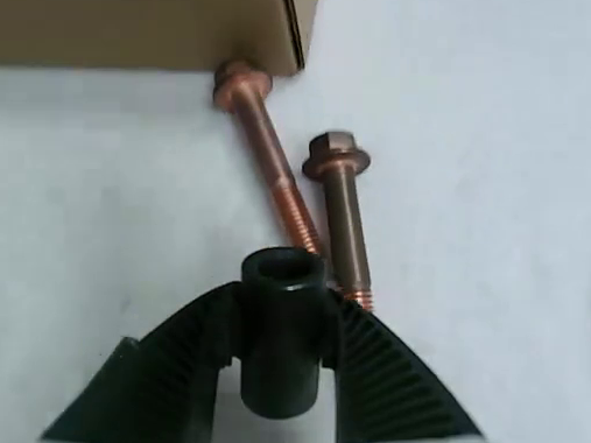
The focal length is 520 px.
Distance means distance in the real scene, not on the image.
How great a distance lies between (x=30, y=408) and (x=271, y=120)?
0.116m

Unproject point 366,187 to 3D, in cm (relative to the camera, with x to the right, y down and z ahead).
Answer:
(2.3, -1.1, 16.8)

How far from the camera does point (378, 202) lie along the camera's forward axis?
165 mm

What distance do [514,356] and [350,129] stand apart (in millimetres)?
86

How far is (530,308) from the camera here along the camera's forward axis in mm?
145

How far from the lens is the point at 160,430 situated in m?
0.082

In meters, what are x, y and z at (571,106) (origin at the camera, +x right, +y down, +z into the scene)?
(0.087, -0.036, 0.166)

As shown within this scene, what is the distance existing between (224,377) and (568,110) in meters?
0.134

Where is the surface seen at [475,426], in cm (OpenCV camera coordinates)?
(2.9, 3.3, 8.4)

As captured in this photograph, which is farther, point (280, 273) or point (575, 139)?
point (575, 139)

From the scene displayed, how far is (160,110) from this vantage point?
0.632 feet

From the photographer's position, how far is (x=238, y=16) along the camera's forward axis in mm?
171

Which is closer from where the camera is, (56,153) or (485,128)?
(485,128)

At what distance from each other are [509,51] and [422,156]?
0.160 feet

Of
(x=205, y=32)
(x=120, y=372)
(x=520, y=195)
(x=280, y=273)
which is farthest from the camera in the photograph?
(x=205, y=32)

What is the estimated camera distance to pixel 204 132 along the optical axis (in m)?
0.186

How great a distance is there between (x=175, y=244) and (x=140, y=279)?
15mm

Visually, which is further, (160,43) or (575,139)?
(160,43)

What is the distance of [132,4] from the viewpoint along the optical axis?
0.570 ft

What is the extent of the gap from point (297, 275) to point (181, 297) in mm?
52

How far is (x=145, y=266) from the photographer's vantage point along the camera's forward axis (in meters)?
0.170

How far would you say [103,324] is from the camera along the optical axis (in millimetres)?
164

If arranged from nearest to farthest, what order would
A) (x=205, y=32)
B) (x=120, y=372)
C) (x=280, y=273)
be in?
(x=120, y=372), (x=280, y=273), (x=205, y=32)
